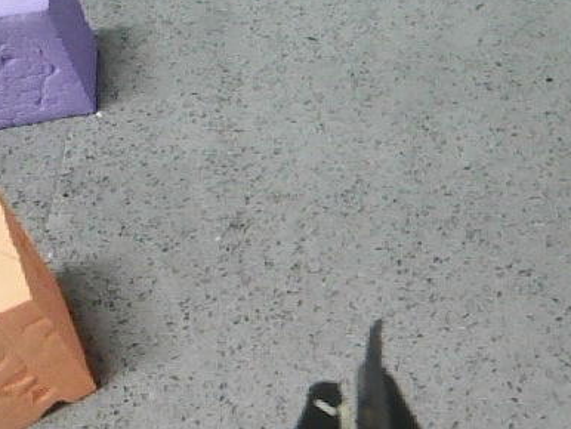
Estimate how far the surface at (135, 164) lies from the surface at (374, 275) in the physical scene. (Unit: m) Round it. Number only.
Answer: 0.13
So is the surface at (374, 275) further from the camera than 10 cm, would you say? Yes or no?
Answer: yes
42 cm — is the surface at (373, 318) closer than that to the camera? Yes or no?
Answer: yes
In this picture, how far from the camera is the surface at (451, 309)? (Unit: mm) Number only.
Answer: 271
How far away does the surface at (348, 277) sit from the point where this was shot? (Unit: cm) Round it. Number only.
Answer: 29
